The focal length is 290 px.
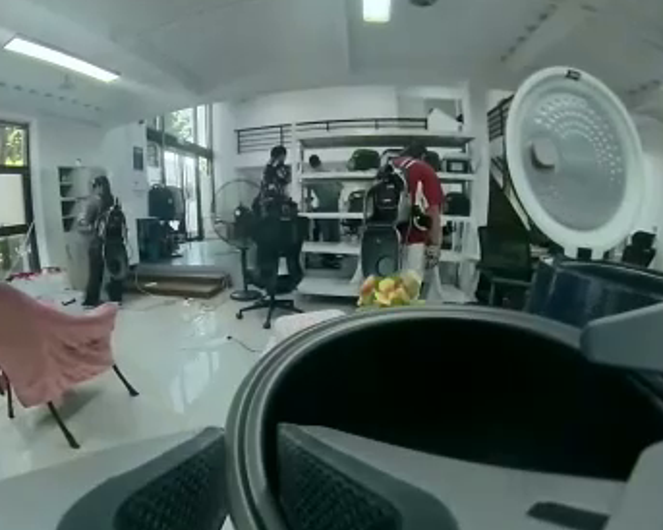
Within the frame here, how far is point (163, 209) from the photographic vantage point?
469.7cm

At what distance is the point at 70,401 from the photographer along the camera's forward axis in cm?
118.9

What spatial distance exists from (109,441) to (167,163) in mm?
5215

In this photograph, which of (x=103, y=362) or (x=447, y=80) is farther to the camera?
(x=447, y=80)

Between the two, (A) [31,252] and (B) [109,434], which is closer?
(B) [109,434]

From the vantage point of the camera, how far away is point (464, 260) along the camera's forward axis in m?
3.118

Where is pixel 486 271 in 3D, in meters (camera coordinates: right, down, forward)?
(1.261, 0.041, 2.366)

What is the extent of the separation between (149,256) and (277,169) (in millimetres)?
2706

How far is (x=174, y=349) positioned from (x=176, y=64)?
319.3 cm

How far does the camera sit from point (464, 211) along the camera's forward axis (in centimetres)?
330.8

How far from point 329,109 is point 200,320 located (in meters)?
5.265

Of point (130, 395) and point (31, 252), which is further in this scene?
point (31, 252)

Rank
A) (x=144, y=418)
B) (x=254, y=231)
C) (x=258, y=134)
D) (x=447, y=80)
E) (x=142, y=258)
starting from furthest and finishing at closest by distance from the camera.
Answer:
1. (x=258, y=134)
2. (x=142, y=258)
3. (x=447, y=80)
4. (x=254, y=231)
5. (x=144, y=418)

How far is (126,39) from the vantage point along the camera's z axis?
1.928 metres

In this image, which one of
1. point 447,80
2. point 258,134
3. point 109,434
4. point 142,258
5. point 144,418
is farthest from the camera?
point 258,134

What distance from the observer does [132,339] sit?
207.1 centimetres

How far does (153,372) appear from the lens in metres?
1.657

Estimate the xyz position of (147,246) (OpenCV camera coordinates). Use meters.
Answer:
(-3.057, -0.363, 4.267)

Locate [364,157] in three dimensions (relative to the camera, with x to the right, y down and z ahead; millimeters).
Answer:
(376, -1145, 3136)

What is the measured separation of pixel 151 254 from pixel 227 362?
347.7 centimetres

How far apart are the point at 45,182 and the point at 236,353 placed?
350.2 centimetres

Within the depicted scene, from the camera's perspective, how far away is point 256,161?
590.0cm

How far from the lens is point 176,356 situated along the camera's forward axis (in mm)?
1895
